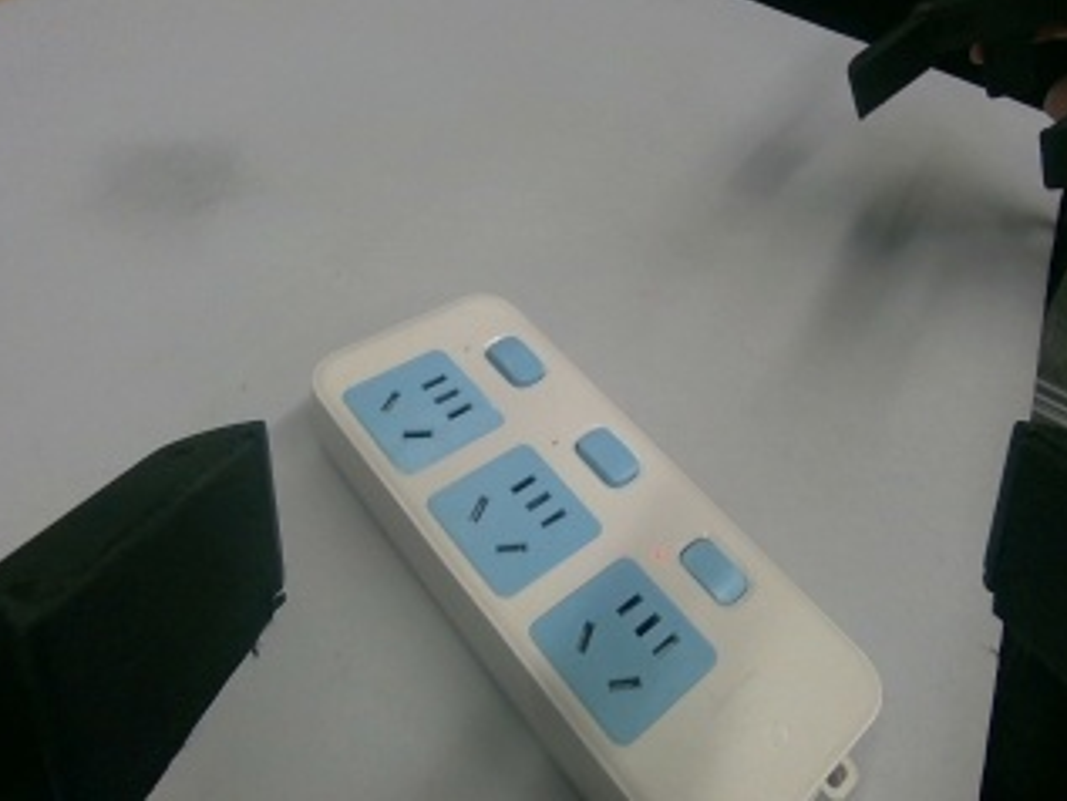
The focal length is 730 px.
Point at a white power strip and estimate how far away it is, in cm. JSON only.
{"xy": [688, 681], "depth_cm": 16.9}
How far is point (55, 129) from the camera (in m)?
0.301
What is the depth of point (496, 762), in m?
0.181
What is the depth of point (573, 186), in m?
0.336
